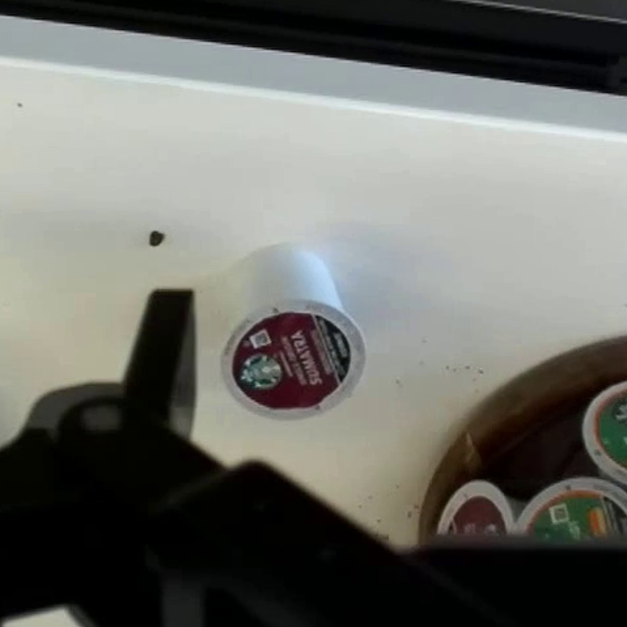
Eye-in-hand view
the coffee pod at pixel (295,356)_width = 4.5 centimeters
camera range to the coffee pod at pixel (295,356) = 32.0 centimeters
